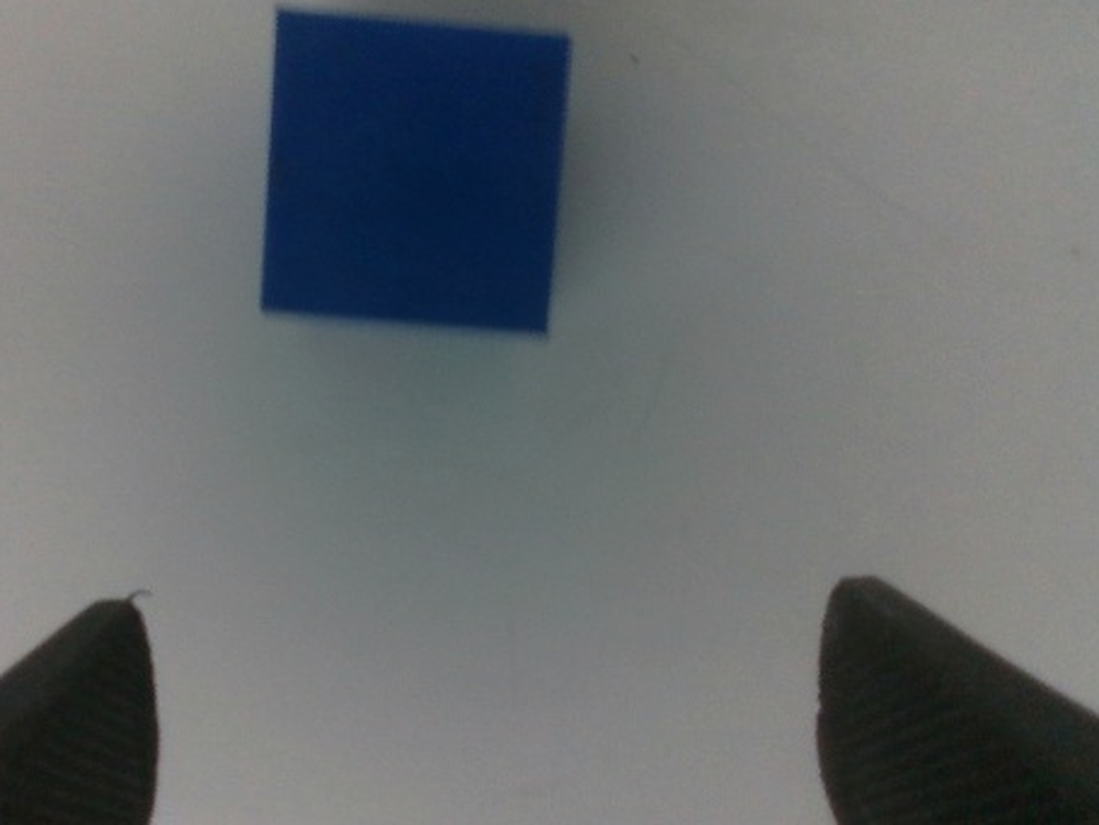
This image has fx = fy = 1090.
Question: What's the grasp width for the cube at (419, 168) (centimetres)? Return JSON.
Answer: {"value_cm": 4.8}

